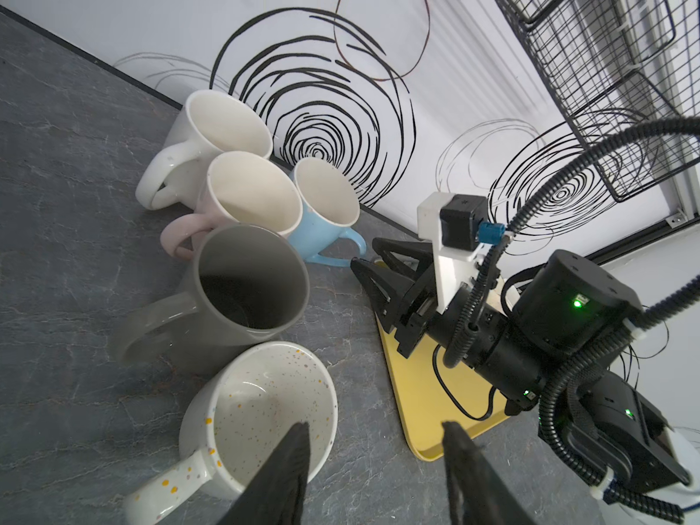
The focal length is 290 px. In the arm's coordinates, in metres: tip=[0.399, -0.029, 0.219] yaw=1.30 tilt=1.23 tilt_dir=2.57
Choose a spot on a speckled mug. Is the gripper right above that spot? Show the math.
Speckled mug: at (251, 399)
Going straight down, the gripper lands at: (238, 470)
Gap right in the picture ≈ 0.027 m
Gap up in the picture ≈ 0.059 m
Picture right, in the arm's axes = (cos(yaw), sin(yaw)) = (cos(1.30), sin(1.30)) = (0.267, 0.964)
Picture up, in the arm's axes = (-sin(yaw), cos(yaw)) = (-0.964, 0.267)
Move = gap right × picture right + gap up × picture up = 0.027 × (0.267, 0.964) + 0.059 × (-0.964, 0.267) = (-0.050, 0.042) m
New position = tip + move = (0.399, -0.029) + (-0.050, 0.042) = (0.349, 0.013) m
Length of the move = √((-0.050)² + 0.042²) = 0.065 m
Lined up (within 0.02 m)? 0.065 ≥ 0.02, so no
